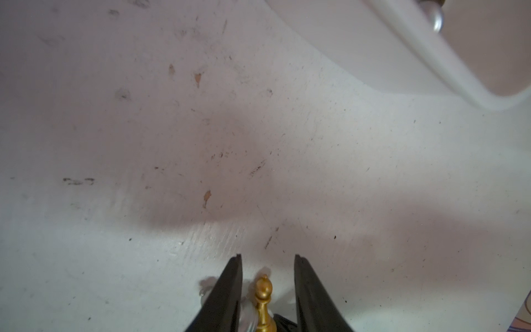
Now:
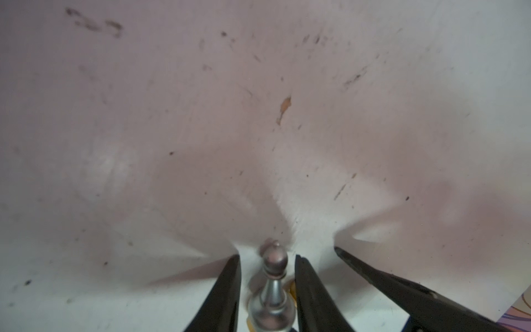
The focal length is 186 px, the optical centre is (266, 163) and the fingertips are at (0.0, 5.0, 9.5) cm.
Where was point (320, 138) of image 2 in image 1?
[240, 210]
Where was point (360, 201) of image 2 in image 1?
[289, 246]
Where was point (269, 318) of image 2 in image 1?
out of view
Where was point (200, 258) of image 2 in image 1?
[160, 306]
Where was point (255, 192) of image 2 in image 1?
[196, 254]
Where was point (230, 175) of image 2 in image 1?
[174, 246]
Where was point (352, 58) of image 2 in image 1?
[251, 159]
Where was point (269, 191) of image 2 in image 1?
[207, 251]
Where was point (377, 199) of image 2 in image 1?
[305, 242]
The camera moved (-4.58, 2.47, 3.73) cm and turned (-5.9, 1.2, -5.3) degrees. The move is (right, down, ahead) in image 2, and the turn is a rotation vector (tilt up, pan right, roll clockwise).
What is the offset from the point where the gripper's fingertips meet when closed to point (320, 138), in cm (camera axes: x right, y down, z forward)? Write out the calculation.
In image 1: (240, 210)
Lens distortion: small
Without the rotation = (240, 210) rotated by (5.9, -1.2, 5.3) degrees = (233, 188)
Disparity in x = 233 − 320 = -87 px
Pixels from centre = 233 − 266 = -33 px
Depth = (focal length × move right − pixels from centre × move ahead) ÷ disparity = (186 × (-4.58) − (-33) × 3.73) ÷ (-87) = (-851.88 − (-123.09)) ÷ (-87) = -728.79 ÷ (-87) = 8.4 cm
Right of the camera = (x − centre x) × depth ÷ focal length = (320 − 266) × 8.4 ÷ 186 = 2.4 cm
Down from the camera = (y − centre y) × depth ÷ focal length = (138 − 163) × 8.4 ÷ 186 = -1.1 cm
From the fingertips = (right, down, depth) − fingertips = (2.4, -1.1, 8.4) − (0.0, 5.0, 9.5) = (2.4, -6.1, -1.1) cm
Between the fingers? no
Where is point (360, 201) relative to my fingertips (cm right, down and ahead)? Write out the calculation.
In image 1: (289, 246)
Lens distortion: small
Without the rotation = (289, 246) rotated by (5.9, -1.2, 5.3) degrees = (278, 225)
Disparity in x = 278 − 360 = -82 px
Pixels from centre = 278 − 266 = 12 px
Depth = (focal length × move right − pixels from centre × move ahead) ÷ disparity = (186 × (-4.58) − 12 × 3.73) ÷ (-82) = (-851.88 − 44.76) ÷ (-82) = -896.64 ÷ (-82) = 10.9 cm
Right of the camera = (x − centre x) × depth ÷ focal length = (360 − 266) × 10.9 ÷ 186 = 5.5 cm
Down from the camera = (y − centre y) × depth ÷ focal length = (201 − 163) × 10.9 ÷ 186 = 2.2 cm
From the fingertips = (right, down, depth) − fingertips = (5.5, 2.2, 10.9) − (0.0, 5.0, 9.5) = (5.5, -2.8, 1.4) cm
Between the fingers? no
